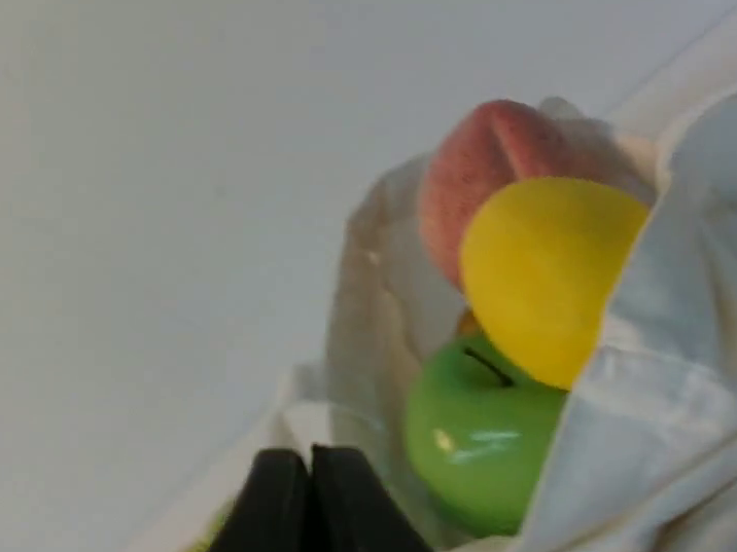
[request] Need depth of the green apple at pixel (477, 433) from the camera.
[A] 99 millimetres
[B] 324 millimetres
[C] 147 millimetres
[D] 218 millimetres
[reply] [B]
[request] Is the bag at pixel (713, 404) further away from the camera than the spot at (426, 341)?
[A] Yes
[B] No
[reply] [B]
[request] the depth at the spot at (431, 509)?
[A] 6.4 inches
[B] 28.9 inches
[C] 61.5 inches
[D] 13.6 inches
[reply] [D]
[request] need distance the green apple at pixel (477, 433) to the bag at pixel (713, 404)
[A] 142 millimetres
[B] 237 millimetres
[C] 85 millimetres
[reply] [C]
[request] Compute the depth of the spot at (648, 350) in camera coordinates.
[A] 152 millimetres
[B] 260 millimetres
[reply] [B]
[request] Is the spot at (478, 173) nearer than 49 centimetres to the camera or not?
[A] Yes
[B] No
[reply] [A]
